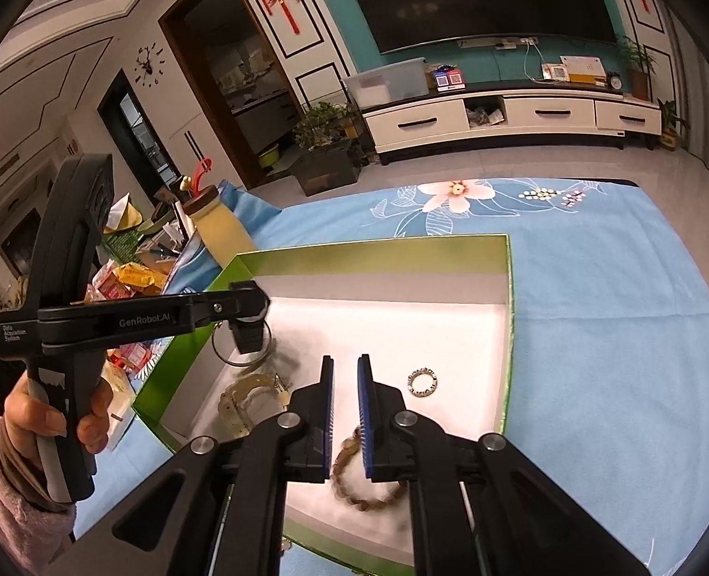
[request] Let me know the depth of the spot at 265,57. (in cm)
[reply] 274.2 cm
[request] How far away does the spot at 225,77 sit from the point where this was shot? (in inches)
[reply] 111.3 in
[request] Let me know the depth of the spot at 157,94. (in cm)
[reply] 181.6 cm
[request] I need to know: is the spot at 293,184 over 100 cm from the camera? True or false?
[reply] true
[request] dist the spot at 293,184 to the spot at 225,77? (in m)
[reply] 2.540 m
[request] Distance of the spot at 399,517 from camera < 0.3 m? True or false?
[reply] true
